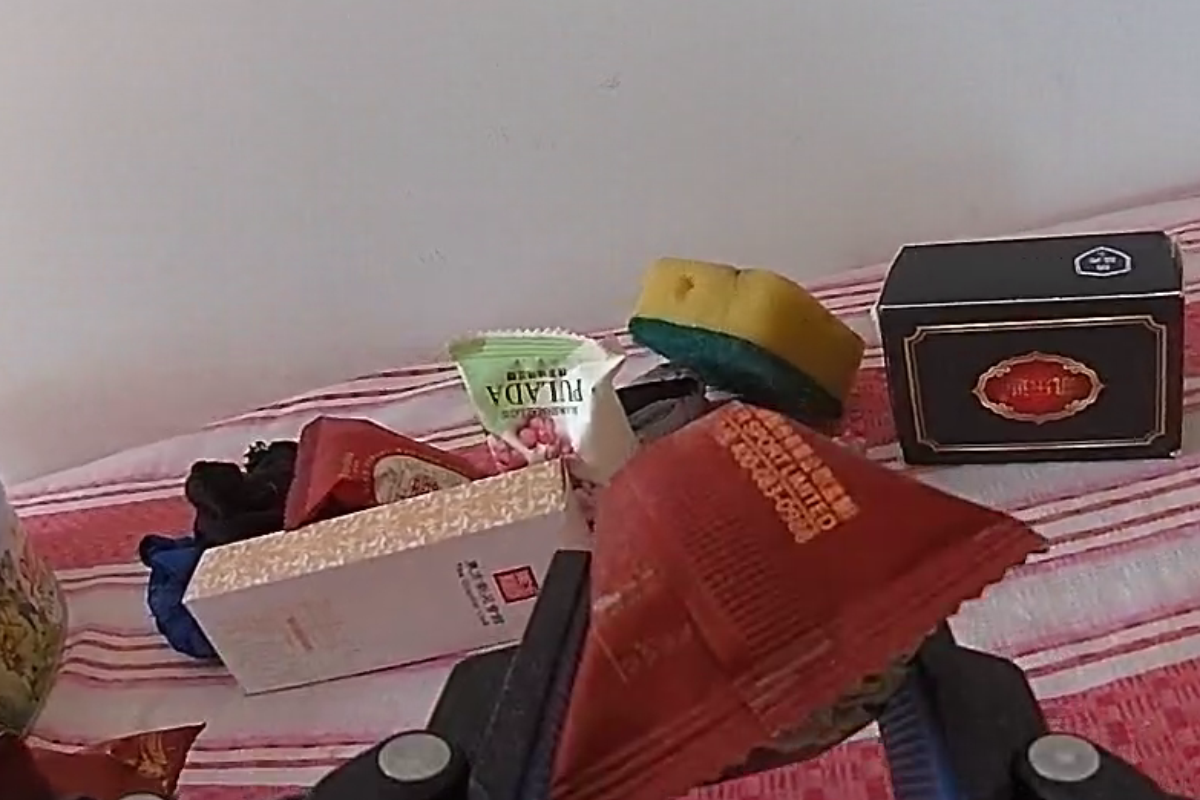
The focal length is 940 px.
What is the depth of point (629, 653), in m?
0.09
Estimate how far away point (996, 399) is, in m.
0.27
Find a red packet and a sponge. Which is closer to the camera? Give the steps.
Red packet: pixel (791, 609), depth ≈ 9.1 cm
Sponge: pixel (757, 339), depth ≈ 29.4 cm
Compare the depths: 9.1 < 29.4
Answer: red packet
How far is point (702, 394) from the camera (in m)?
0.31
